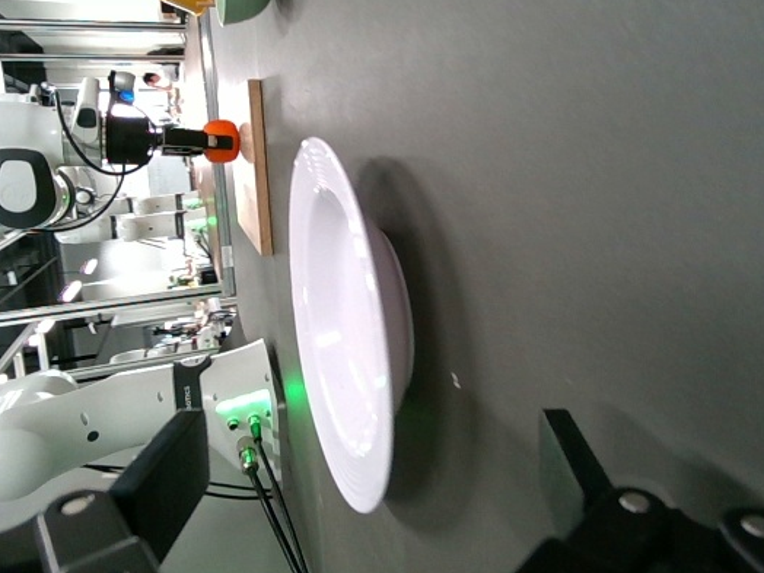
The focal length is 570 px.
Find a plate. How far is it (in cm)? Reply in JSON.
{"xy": [347, 282], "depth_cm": 36.8}
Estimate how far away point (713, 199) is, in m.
0.123
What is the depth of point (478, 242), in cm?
22.5
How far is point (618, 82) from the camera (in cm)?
14.5
